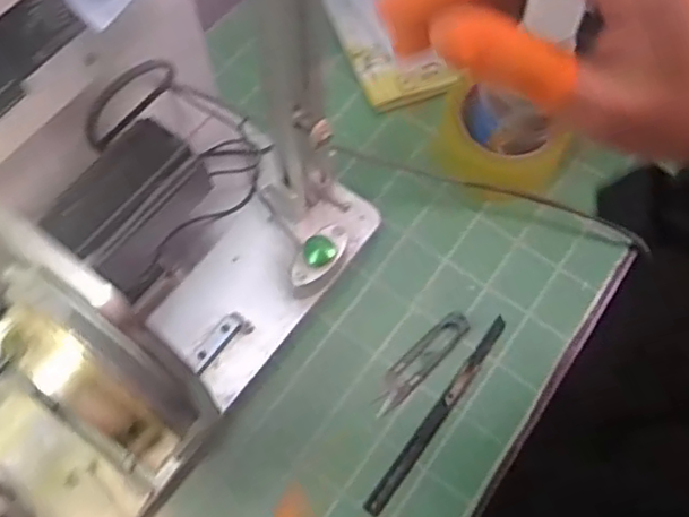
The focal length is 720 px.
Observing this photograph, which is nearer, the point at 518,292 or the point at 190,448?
the point at 190,448

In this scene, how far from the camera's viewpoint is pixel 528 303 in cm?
56.8

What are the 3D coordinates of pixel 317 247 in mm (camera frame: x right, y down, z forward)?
(-20, -8, 522)

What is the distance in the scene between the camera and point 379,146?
25.15 inches

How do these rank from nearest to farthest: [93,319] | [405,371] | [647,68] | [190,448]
1. [647,68]
2. [93,319]
3. [190,448]
4. [405,371]

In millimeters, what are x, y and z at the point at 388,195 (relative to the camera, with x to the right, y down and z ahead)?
(36, -52, 589)

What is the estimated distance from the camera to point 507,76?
0.241 meters

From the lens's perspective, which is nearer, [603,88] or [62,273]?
[603,88]

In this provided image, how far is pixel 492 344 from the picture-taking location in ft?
1.789

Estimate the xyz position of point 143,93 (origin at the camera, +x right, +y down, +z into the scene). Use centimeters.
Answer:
(-14.3, -11.7, 51.0)

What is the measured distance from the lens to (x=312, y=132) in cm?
44.8

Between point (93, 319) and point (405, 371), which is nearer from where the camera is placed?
point (93, 319)

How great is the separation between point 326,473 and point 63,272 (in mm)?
264

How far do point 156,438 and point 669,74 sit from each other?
29.2cm

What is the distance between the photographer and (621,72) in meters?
0.241

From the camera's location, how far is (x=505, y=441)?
523 mm

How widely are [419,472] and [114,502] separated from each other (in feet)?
0.684

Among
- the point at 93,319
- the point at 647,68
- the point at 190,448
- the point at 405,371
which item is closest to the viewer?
the point at 647,68

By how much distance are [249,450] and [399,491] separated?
0.366 feet

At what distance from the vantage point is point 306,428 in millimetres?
536

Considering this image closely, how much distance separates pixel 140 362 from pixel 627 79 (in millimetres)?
248

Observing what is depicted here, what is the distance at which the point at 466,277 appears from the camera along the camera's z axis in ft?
1.875

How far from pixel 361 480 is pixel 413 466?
0.038 m
